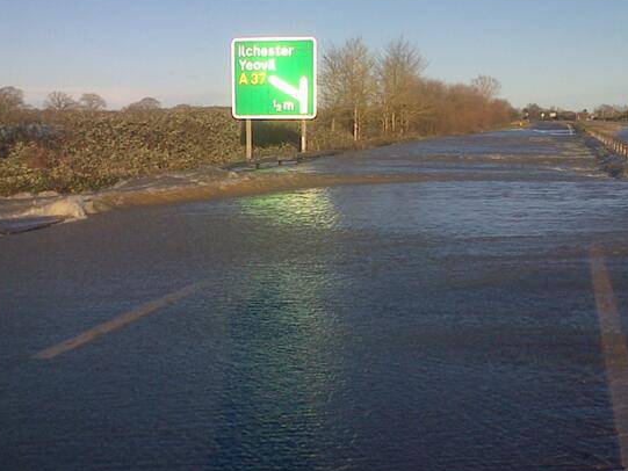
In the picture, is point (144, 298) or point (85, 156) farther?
point (85, 156)

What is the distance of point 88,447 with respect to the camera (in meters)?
5.39

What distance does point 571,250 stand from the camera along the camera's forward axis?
1309cm

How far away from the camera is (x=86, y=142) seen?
38444 millimetres

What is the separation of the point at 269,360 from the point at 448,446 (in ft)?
7.37

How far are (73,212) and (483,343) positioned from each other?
39.5 feet

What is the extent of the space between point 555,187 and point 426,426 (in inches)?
801

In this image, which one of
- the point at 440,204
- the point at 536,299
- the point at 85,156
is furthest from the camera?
the point at 85,156

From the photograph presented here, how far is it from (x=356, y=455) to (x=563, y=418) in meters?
1.53

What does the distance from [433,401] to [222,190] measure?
17950 mm

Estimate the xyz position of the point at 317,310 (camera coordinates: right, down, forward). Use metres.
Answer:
(0.04, 0.77, 9.19)

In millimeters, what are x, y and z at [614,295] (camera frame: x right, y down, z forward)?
(3284, 653, 9716)

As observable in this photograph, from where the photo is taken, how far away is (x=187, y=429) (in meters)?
5.68

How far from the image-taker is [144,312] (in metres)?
9.14

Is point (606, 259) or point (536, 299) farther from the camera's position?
point (606, 259)

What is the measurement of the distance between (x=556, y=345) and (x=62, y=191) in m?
18.5

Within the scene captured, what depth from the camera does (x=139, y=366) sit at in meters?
7.14

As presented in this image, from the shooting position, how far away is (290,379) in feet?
22.1

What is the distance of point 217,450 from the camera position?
532cm

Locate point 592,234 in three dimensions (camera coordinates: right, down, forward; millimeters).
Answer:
(4605, -9, 14711)

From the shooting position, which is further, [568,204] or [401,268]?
[568,204]

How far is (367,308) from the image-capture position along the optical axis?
30.5ft

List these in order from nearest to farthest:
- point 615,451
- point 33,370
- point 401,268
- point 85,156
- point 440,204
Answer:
point 615,451 < point 33,370 < point 401,268 < point 440,204 < point 85,156
